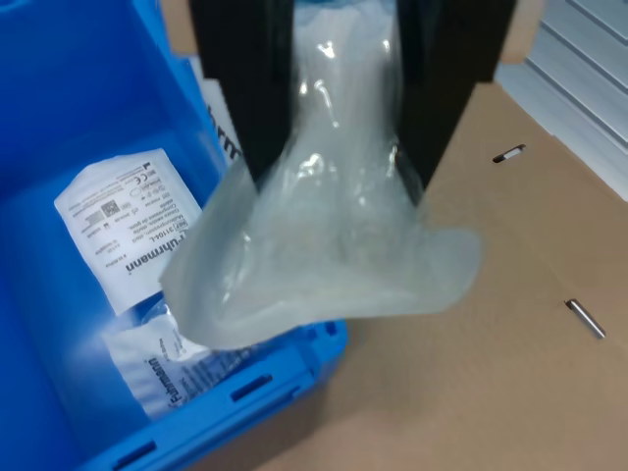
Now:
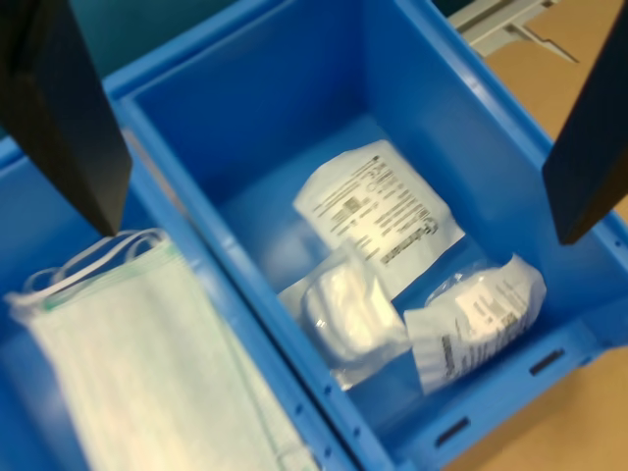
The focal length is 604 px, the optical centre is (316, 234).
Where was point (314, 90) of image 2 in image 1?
[94, 88]
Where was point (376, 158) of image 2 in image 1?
[146, 165]
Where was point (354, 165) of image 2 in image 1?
[123, 169]
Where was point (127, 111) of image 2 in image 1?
out of view
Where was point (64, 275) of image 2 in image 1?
out of view
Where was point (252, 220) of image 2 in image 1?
[21, 216]
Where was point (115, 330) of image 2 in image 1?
out of view
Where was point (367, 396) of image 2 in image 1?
[95, 414]
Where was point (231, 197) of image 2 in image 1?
[5, 191]
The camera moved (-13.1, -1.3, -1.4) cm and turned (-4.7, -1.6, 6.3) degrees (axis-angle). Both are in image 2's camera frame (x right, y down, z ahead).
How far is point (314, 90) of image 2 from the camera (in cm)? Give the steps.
Match in image 1: (94, 88)
Lens distortion: small
With the camera's turn undone = (94, 88) rotated by (4.7, 1.6, -6.3) degrees = (91, 61)
Disparity in x = 91 − 314 = -223 px
Pixels from centre = 91 − 316 = -225 px
Depth = (focal length × move right − pixels from centre × move ahead) / disparity = (604 × (-13.1) − (-225) × (-1.4)) / (-223) = (-7912.4 − 315) / (-223) = -8227.4 / (-223) = 36.9 cm
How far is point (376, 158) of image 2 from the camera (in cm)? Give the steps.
Match in image 1: (146, 165)
Lens distortion: small
With the camera's turn undone = (146, 165) rotated by (4.7, 1.6, -6.3) degrees = (153, 133)
Disparity in x = 153 − 376 = -223 px
Pixels from centre = 153 − 316 = -163 px
Depth = (focal length × move right − pixels from centre × move ahead) / disparity = (604 × (-13.1) − (-163) × (-1.4)) / (-223) = (-7912.4 − 228.2) / (-223) = -8140.6 / (-223) = 36.5 cm
